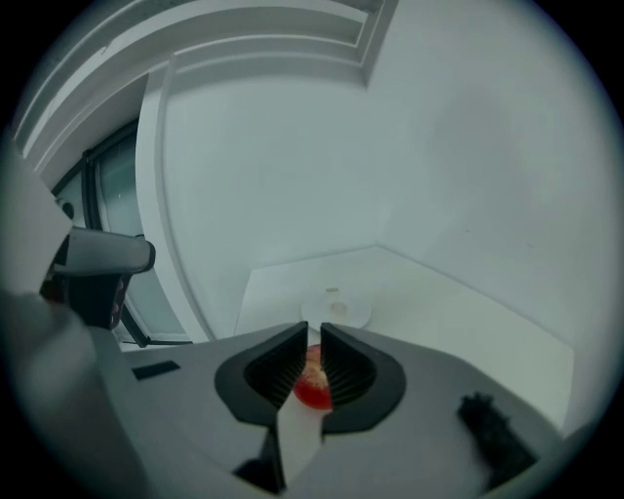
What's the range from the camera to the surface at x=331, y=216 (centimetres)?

The surface at x=331, y=216 has a depth from the camera of 61.8 cm.

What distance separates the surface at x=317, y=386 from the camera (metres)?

Measured from the camera, the surface at x=317, y=386 is 0.135 m away.

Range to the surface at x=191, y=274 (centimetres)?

The estimated depth of the surface at x=191, y=274 from the camera is 52.6 cm.

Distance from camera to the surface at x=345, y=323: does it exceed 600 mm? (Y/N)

N.

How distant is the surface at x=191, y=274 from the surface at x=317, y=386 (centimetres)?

Between the surface at x=317, y=386 and the surface at x=191, y=274, the distance is 66.0 cm.

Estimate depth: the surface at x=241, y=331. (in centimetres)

From where the picture was taken, the surface at x=241, y=331 is about 27.5 cm away.

